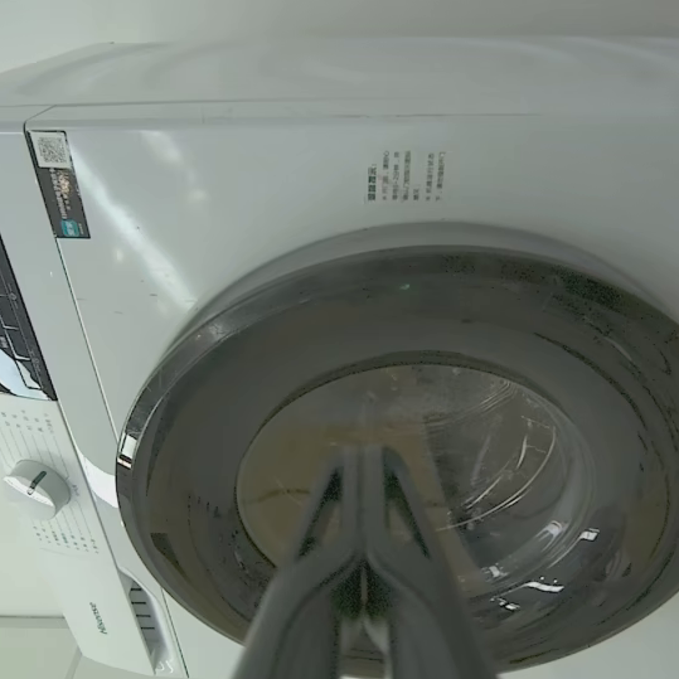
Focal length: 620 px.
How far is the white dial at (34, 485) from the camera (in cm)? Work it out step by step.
Actual span: about 5.3 cm
Edges: (15, 466), (58, 509)
Apparent span = sqrt((58 - 15)^2 + (509 - 466)^2) = 61 px
Depth = focal length * actual span / apparent span = 620 * 5.3 / 61 = 53.9 cm
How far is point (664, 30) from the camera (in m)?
0.820
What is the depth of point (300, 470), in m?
0.544
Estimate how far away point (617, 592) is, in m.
0.561
